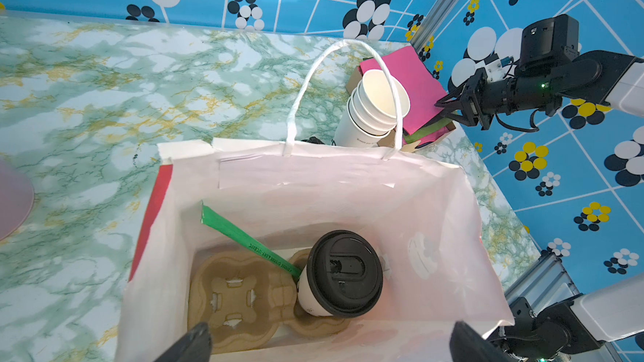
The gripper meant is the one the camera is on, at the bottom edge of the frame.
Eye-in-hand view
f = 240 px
sideways move needed to align with the green straw seen at <210, 219>?
Something like 8.5 cm left.
